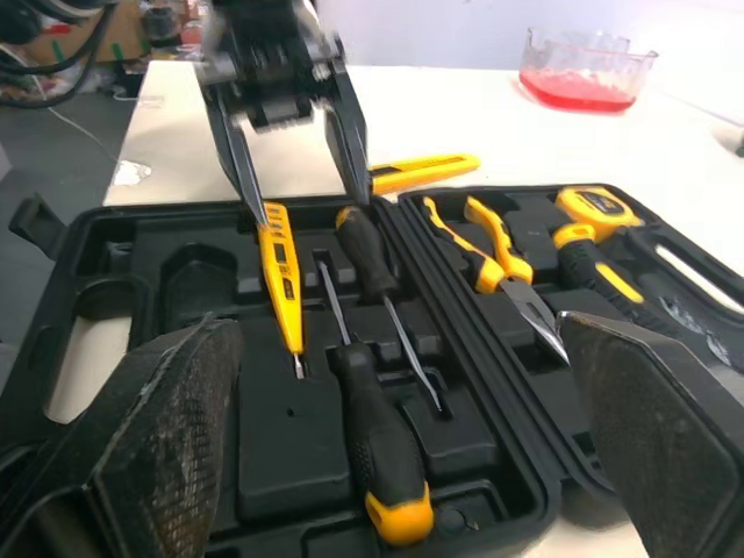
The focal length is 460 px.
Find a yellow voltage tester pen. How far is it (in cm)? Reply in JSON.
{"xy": [280, 264], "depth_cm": 24.6}
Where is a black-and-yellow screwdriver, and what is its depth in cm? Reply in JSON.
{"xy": [384, 450], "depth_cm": 16.4}
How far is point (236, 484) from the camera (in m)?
0.16
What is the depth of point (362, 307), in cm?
23.2
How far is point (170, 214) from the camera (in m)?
0.28
